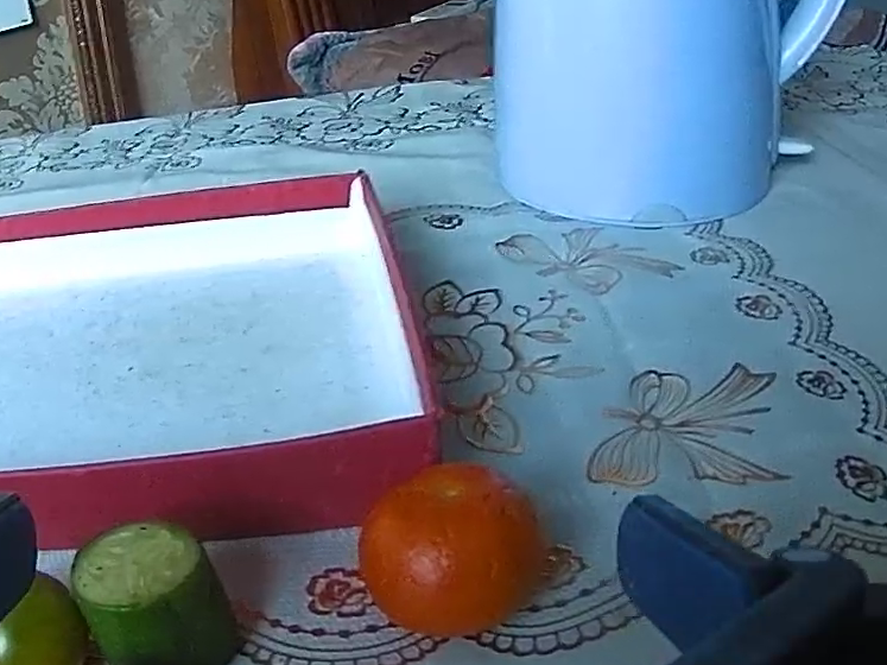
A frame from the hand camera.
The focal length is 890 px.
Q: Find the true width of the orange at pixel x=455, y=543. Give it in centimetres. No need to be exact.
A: 4 centimetres
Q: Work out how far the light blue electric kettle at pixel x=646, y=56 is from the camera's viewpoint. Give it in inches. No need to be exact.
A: 15 inches
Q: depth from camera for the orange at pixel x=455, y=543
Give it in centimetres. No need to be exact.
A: 19 centimetres
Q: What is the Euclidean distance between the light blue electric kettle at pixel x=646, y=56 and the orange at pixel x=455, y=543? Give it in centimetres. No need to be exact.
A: 28 centimetres
